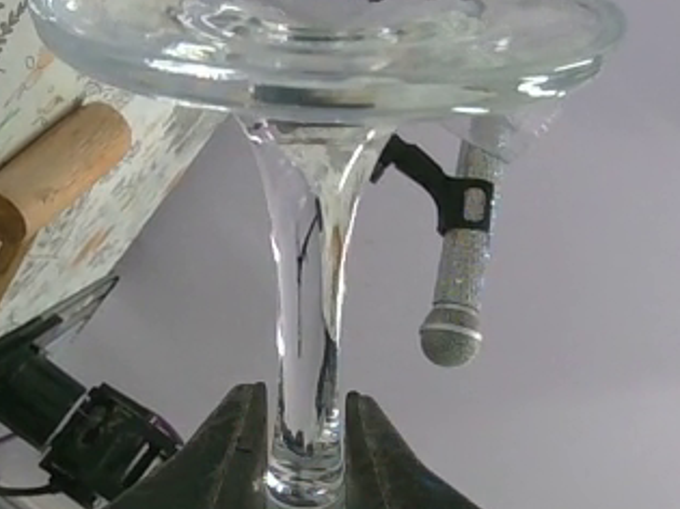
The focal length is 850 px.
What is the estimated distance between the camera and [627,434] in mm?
962

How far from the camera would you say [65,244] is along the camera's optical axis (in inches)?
22.07

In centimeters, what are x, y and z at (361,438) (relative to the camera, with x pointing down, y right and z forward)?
(2.5, 0.3, 11.3)

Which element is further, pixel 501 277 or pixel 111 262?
pixel 501 277

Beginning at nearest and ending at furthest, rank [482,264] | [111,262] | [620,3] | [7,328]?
[7,328], [482,264], [111,262], [620,3]

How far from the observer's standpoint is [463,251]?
2.292ft

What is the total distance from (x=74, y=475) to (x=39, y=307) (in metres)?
0.131

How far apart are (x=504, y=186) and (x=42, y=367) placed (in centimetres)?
53.5

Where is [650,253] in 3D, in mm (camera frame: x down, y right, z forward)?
(0, 344, 950)

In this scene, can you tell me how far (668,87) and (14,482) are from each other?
85.5cm

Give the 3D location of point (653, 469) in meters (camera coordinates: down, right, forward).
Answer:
(0.247, 0.359, 0.967)

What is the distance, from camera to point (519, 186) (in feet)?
3.120

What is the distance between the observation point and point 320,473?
133mm

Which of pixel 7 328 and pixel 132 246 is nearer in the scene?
pixel 7 328

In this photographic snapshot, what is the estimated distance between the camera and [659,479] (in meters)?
0.969

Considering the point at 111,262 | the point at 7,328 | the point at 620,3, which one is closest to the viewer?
the point at 7,328

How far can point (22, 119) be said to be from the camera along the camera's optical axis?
310 millimetres

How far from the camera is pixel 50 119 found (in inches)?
13.39

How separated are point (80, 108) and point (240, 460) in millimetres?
289

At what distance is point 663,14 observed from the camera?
0.942m

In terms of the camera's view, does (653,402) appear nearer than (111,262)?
No

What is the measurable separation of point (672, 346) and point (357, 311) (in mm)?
355

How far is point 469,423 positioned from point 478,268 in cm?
32.4
